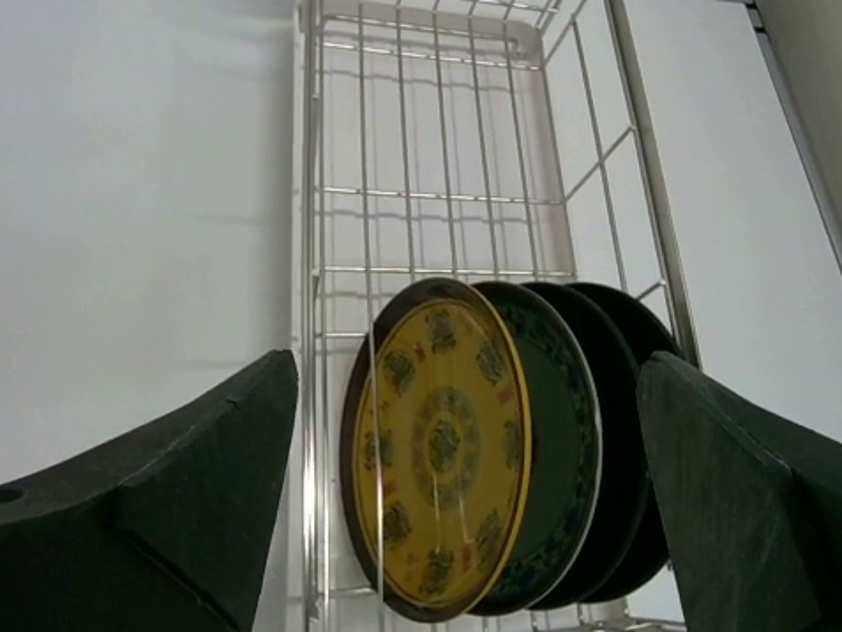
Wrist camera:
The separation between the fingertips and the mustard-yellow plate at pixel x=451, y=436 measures 7.2 inches.
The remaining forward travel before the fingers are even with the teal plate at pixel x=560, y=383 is 3.1 inches.
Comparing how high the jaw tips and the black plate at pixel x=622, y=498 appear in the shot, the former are higher.
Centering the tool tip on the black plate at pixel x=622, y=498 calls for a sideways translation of 2.4 inches right.
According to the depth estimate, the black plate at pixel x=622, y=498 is 11.0 inches from the camera.
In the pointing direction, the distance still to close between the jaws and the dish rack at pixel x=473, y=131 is 12.6 inches.
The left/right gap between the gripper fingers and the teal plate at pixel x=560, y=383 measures 1.5 inches right.
